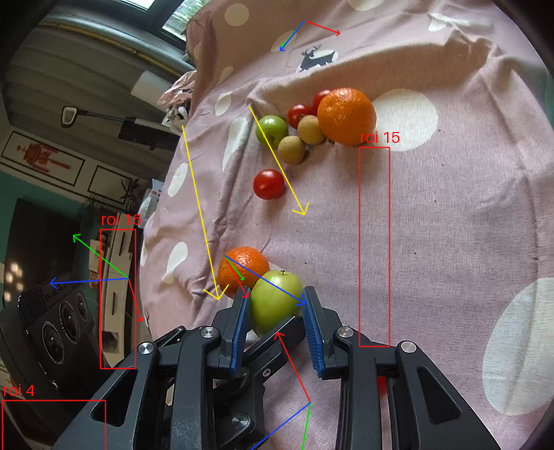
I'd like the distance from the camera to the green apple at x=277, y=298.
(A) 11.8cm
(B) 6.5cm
A
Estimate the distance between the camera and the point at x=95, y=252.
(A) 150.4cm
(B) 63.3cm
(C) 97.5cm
A
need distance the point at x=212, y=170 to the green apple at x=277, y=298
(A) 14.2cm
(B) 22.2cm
B
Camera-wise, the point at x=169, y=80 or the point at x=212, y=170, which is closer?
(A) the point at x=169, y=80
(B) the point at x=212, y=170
B
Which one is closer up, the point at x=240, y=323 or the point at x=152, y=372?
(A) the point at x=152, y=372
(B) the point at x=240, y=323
A
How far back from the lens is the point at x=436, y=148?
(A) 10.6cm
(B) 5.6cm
A
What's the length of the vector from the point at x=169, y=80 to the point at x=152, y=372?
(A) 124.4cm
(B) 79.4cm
A
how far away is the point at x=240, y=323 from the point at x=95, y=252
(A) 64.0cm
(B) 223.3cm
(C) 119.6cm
B
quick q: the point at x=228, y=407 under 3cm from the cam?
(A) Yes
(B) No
B
